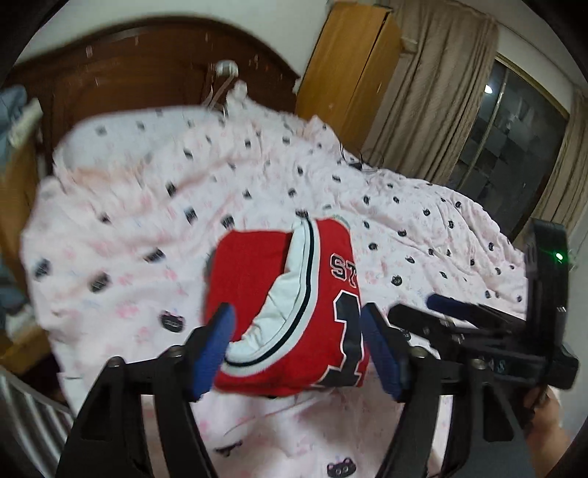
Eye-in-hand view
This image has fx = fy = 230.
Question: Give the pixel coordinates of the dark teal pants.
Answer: I can't spot any dark teal pants.

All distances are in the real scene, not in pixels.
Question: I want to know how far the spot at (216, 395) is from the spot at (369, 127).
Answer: Around 2.098 meters.

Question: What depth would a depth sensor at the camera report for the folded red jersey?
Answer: Approximately 0.233 meters.

